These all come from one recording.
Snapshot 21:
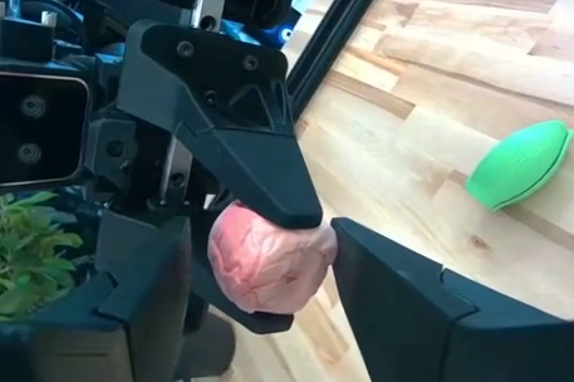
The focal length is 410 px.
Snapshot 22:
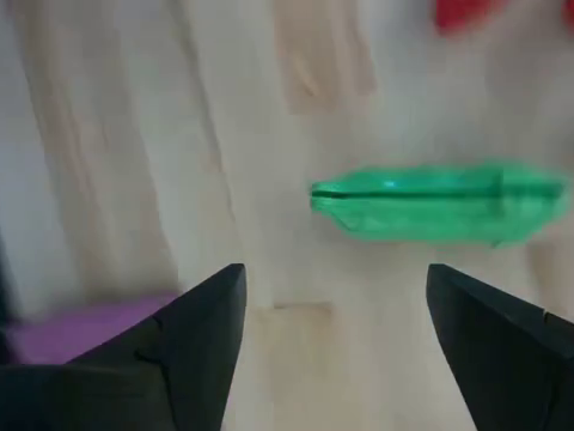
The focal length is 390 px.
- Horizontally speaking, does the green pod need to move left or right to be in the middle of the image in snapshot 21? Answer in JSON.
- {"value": "left"}
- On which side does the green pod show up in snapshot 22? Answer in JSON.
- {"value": "right"}
